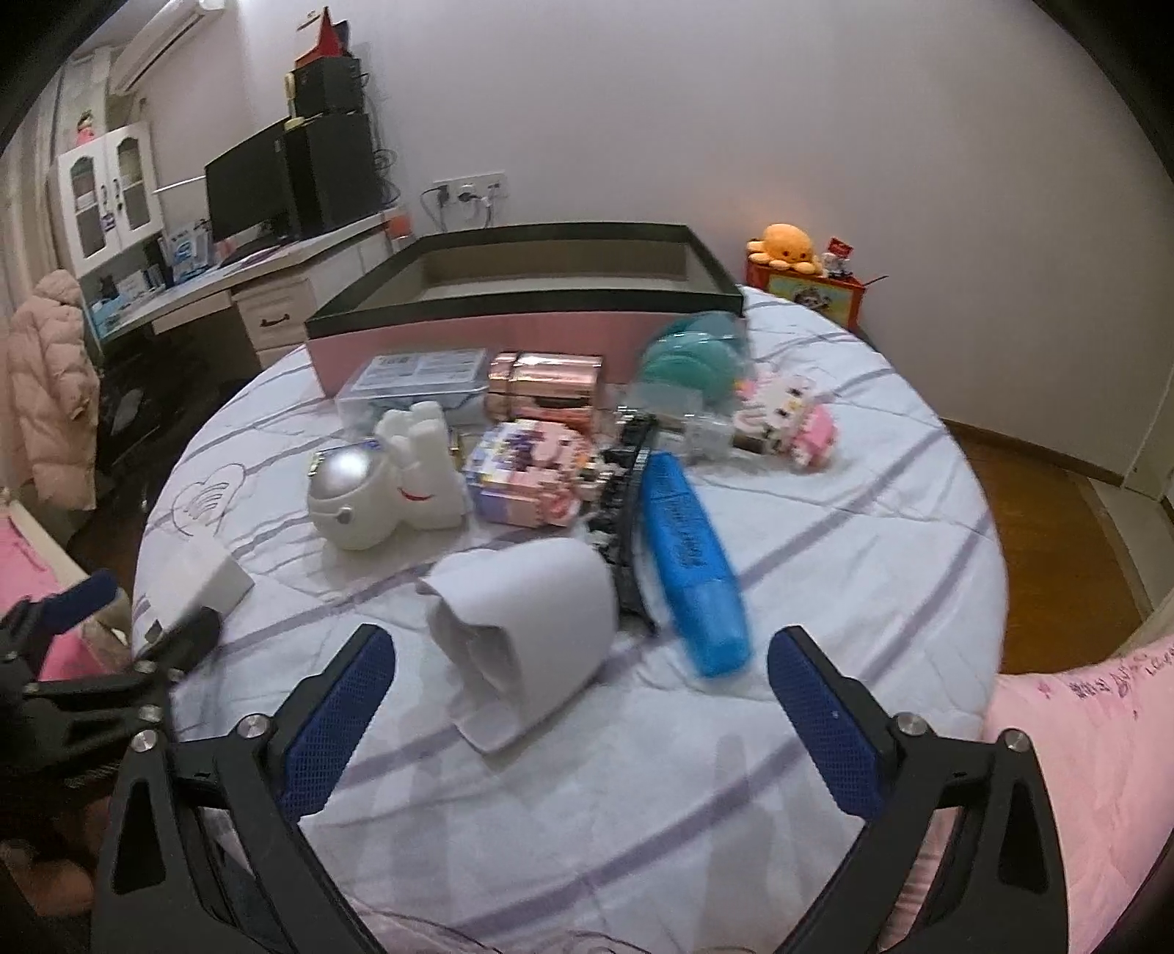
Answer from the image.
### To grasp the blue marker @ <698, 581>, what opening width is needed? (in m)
My estimate is 0.025 m.

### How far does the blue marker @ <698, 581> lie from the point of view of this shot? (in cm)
I'd say 14.6 cm.

